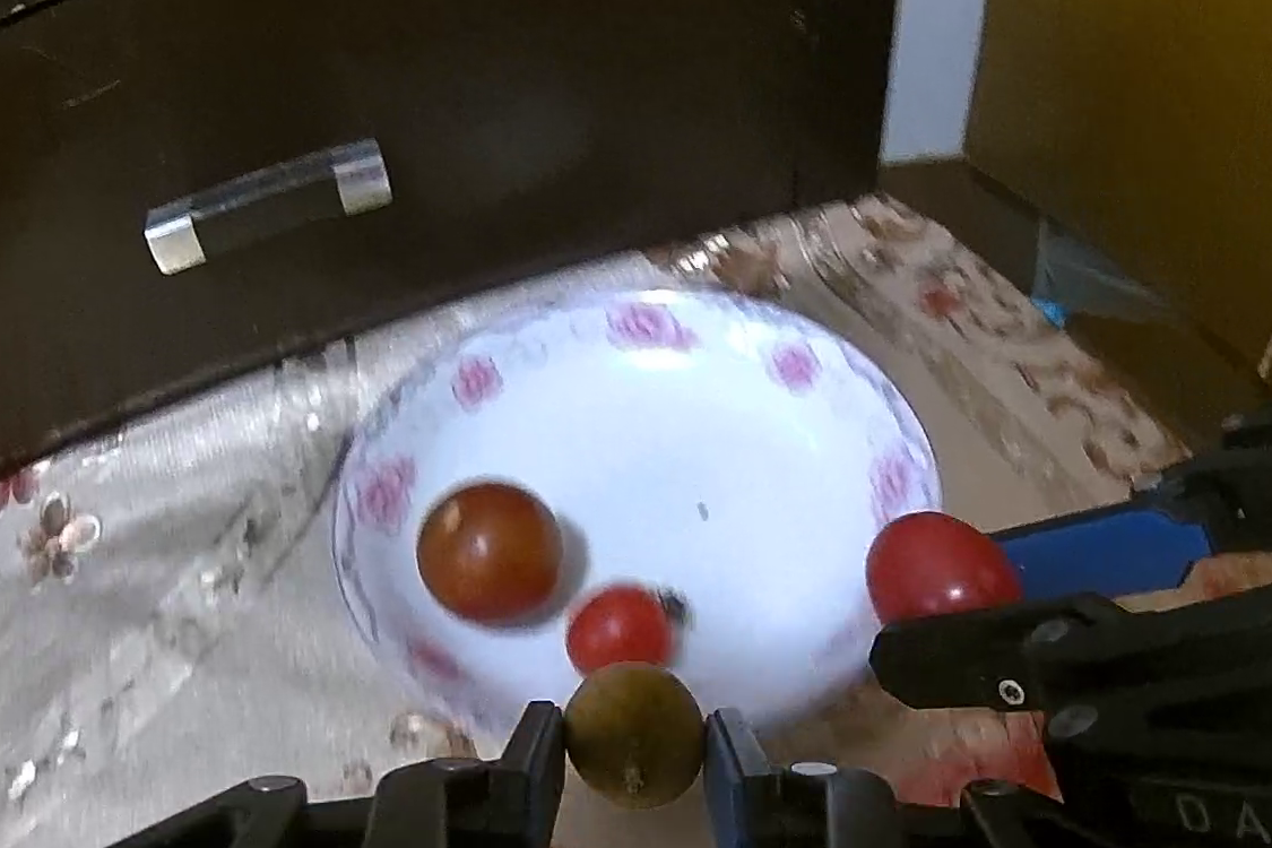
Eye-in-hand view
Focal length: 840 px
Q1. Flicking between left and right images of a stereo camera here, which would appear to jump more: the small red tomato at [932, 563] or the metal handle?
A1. The small red tomato

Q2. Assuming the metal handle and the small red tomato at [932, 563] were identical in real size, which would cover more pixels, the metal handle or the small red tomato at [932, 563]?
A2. The small red tomato

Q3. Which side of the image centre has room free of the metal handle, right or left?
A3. Right

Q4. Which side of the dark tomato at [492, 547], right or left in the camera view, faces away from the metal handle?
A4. Right

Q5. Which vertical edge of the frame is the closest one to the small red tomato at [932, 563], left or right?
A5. Right

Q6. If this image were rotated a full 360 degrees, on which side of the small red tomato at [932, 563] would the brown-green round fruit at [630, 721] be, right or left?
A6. Left

